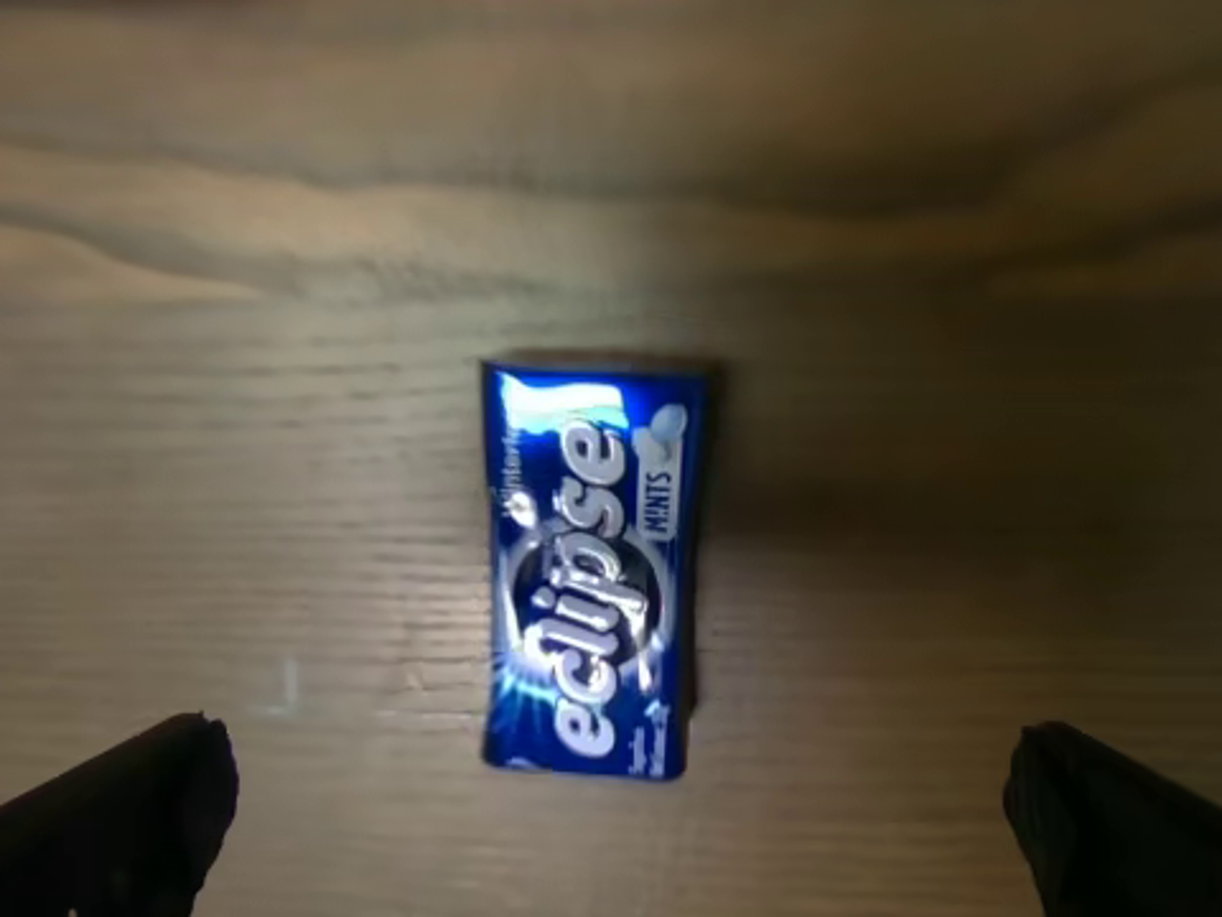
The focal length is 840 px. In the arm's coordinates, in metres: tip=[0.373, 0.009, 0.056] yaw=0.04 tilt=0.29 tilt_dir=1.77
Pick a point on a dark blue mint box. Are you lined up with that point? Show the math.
Dark blue mint box: pixel (591, 431)
Where the gripper would land: (647, 585)
Offset right in the picture ≈ -0.010 m
Offset up in the picture ≈ 0.027 m
Picture right, in the arm's axes = (cos(yaw), sin(yaw)) = (cos(0.04), sin(0.04)) = (0.999, 0.040)
Picture up, in the arm's axes = (-sin(yaw), cos(yaw)) = (-0.040, 0.999)
Move = offset right × picture right + offset up × picture up = -0.010 × (0.999, 0.040) + 0.027 × (-0.040, 0.999) = (-0.011, 0.027) m
Target = tip + move = (0.373, 0.009) + (-0.011, 0.027) = (0.362, 0.036) m
Length of the move = √((-0.011)² + 0.027²) = 0.029 m
Lined up (within 0.02 m)? 0.029 ≥ 0.02, so no
